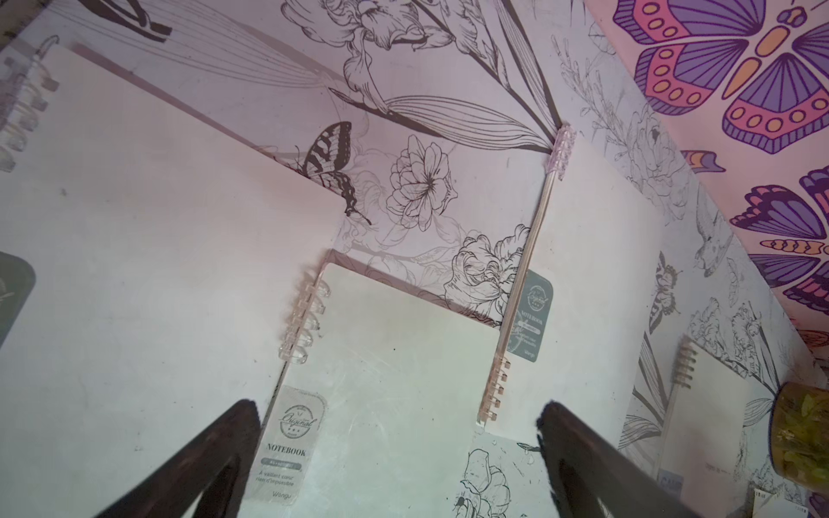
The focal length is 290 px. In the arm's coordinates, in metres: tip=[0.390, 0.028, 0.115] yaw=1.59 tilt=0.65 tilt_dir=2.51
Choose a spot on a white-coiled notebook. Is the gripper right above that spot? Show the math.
White-coiled notebook: at (395, 382)
Going straight down, the gripper lands at: (335, 343)
Error right in the image ≈ 0.042 m
Error up in the image ≈ -0.030 m
Image right, in the arm's axes = (cos(yaw), sin(yaw)) = (cos(1.59), sin(1.59)) = (-0.019, 1.000)
Image up, in the arm's axes = (-sin(yaw), cos(yaw)) = (-1.000, -0.019)
Move = error right × image right + error up × image up = 0.042 × (-0.019, 1.000) + (-0.030) × (-1.000, -0.019) = (0.029, 0.043) m
Target = tip + move = (0.390, 0.028) + (0.029, 0.043) = (0.419, 0.071) m
Distance to move = √(0.029² + 0.043²) = 0.052 m
Lined up (within 0.02 m)? 0.052 ≥ 0.02, so no
